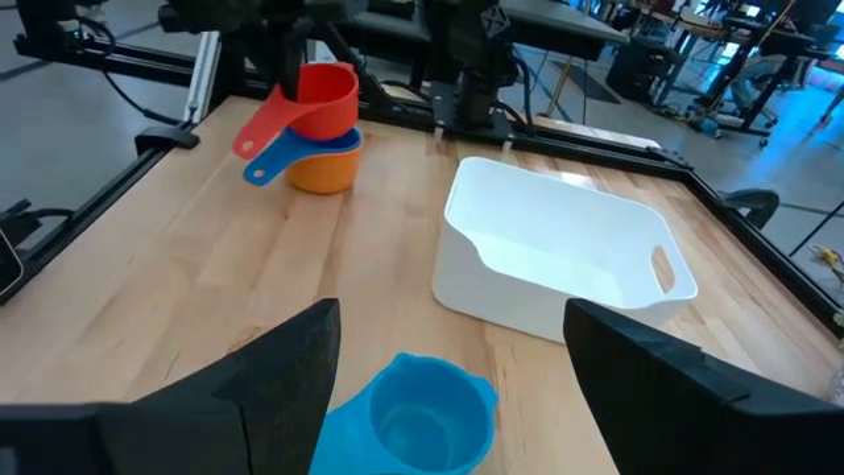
To face the light blue cup located at x=422, y=416 head-on, the hand should translate zero inches left and six inches down.
The TCP must translate sideways to align with the orange cup located at x=329, y=169, by four inches left.
Looking through the camera, the orange cup located at x=329, y=169 is about seventeen inches away.
